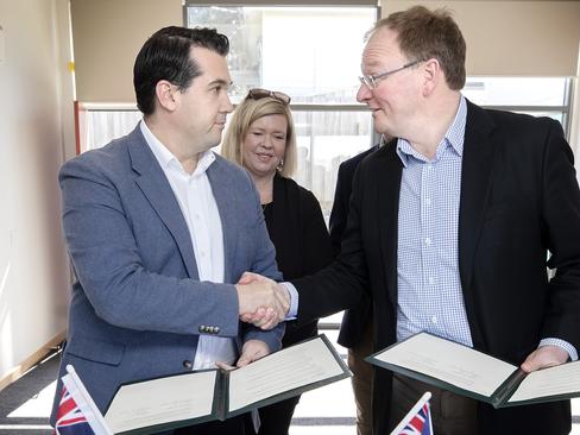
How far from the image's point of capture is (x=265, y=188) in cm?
215

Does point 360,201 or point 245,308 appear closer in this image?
point 245,308

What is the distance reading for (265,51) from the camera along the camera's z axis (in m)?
4.76

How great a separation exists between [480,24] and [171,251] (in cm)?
431

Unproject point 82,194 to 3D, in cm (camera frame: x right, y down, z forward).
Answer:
(-48, -5, 116)

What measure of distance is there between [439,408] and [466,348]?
0.21m

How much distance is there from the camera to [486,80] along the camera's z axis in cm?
471

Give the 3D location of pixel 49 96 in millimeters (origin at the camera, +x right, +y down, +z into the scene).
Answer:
(-2141, -1079, 4460)

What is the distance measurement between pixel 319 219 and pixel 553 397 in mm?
1317

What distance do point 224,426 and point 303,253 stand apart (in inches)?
32.4

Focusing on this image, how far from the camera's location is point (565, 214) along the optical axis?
119cm

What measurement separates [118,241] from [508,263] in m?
0.98

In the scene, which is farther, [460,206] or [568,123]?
[568,123]

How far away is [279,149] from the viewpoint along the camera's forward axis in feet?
7.04

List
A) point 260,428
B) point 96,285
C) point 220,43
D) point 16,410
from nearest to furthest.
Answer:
point 96,285
point 220,43
point 260,428
point 16,410

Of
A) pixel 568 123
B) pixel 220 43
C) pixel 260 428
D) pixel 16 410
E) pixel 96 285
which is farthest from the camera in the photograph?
pixel 568 123

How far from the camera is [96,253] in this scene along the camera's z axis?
113cm

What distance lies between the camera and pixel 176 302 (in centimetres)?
114

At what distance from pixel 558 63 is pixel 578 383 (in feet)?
14.8

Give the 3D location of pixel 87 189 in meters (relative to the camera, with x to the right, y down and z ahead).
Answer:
(-0.47, -0.07, 1.16)

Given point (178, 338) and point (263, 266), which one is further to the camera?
point (263, 266)

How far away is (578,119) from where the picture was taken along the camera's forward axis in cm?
476

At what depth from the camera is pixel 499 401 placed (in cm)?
94
